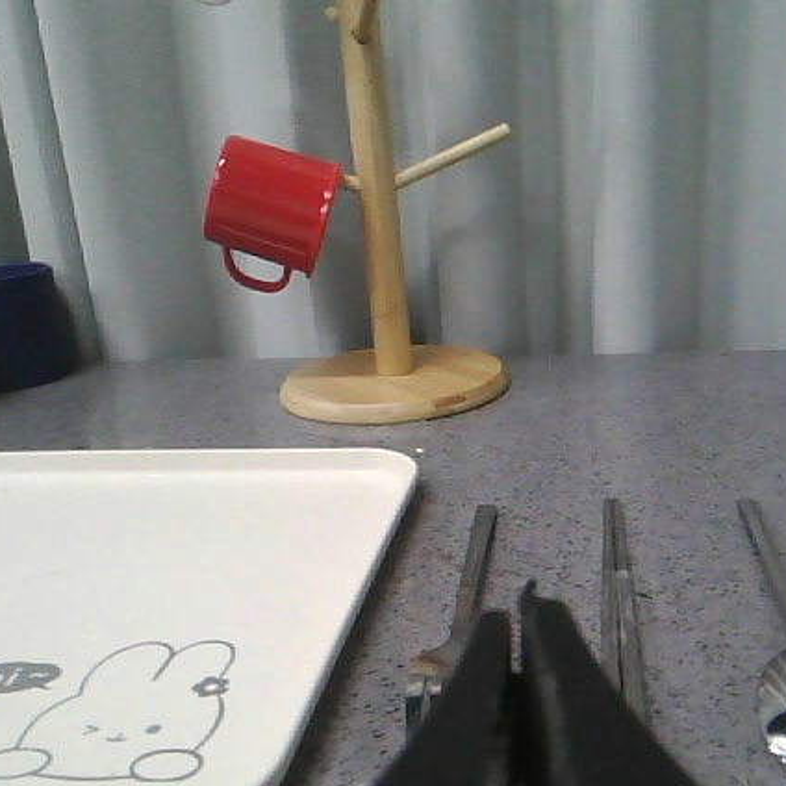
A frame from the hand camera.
Which direction, left or right in the image, do you nudge the fork at x=431, y=668 to move it nearer the slim shiny silver utensil at x=620, y=620?
right
One statement says the tray at x=138, y=612 is right of the image centre; another says it is left. Which should be rejected, the first or the second?
the first
Suppose the fork at x=431, y=668 gets towed away from the slim shiny silver utensil at x=620, y=620. Which side of the fork at x=431, y=668 is at the back, left or right?
right
